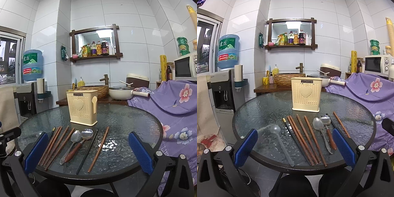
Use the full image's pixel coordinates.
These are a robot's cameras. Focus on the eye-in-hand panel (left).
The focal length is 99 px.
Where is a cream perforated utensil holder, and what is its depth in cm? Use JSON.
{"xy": [82, 109], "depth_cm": 44.4}
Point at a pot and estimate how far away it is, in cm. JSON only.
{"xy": [121, 93], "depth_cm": 91.0}
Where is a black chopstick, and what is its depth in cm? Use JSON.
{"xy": [88, 151], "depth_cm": 26.9}
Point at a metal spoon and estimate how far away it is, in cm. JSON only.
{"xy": [72, 144], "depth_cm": 29.9}
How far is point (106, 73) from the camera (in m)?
1.335
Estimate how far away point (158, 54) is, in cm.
103.5
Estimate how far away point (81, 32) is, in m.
1.248
